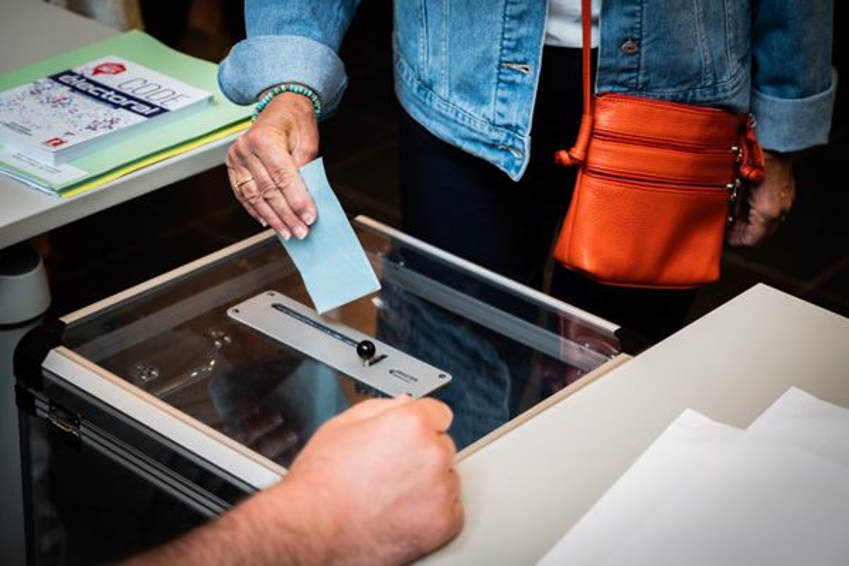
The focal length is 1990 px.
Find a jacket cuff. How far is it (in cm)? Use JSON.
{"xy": [280, 68], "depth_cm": 207.4}
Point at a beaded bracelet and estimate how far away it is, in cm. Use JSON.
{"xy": [287, 89], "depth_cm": 206.7}
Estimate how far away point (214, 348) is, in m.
1.971
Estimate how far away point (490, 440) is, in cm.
180.3
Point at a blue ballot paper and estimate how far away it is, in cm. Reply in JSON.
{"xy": [330, 249], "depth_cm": 190.8}
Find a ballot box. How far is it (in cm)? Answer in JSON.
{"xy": [266, 382], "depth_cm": 190.7}
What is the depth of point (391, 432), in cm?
167.4
